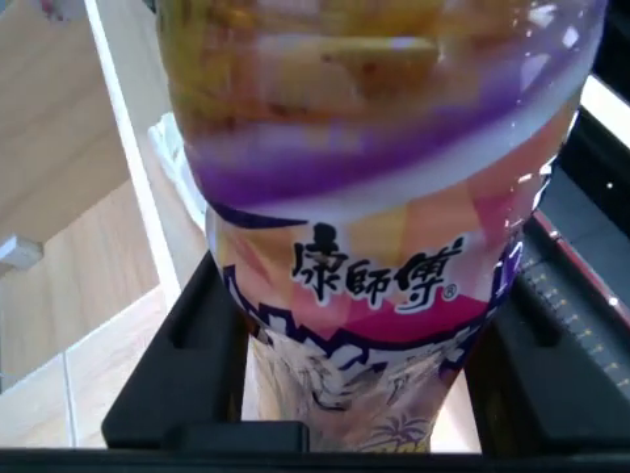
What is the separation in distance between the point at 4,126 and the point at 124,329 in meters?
0.96

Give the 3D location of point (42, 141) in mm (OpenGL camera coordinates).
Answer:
(-707, 247, -1108)

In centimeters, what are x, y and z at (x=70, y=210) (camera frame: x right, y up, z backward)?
(-74.7, 7.7, -130.4)

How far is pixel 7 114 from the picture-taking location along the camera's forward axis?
1026mm

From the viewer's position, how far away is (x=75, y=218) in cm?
133.9

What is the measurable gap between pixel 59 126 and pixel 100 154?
0.13 m

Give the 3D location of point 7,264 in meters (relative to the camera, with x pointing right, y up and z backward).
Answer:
(-0.985, -0.091, -1.366)

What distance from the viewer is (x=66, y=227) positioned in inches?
53.42

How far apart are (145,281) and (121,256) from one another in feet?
0.52

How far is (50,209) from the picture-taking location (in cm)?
127.1

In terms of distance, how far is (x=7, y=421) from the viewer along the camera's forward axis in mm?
414

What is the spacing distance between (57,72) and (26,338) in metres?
0.82

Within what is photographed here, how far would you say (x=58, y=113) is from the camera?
1.07m

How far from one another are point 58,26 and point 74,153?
34.5 centimetres

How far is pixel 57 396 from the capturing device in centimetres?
39.0

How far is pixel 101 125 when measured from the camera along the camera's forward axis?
1138mm

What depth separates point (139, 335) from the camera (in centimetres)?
36.5
